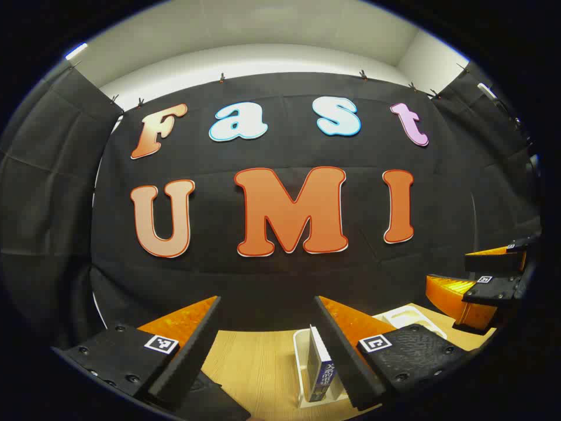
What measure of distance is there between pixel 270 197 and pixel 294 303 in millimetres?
455

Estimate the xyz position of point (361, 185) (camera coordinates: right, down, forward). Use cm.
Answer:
(27.3, -9.5, 58.3)

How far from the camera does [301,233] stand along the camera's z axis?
601mm

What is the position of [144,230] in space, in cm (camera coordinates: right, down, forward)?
(-55.2, 9.0, 61.1)

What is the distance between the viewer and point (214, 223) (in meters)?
0.615

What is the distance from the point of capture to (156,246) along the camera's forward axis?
610 millimetres

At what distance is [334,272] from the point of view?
2.053ft

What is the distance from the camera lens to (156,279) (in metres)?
0.608

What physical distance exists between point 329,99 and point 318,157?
30.7 cm

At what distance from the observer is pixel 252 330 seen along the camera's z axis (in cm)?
62.5

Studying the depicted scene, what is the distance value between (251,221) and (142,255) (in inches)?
20.18

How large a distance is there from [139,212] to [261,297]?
62.8 cm

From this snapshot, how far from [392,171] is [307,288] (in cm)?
57.5

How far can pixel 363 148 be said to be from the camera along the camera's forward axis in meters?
0.589

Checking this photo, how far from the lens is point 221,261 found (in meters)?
0.615

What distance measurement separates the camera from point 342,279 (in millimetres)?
622

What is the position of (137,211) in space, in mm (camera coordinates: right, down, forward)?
(-593, -1, 613)

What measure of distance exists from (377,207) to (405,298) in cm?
48.6
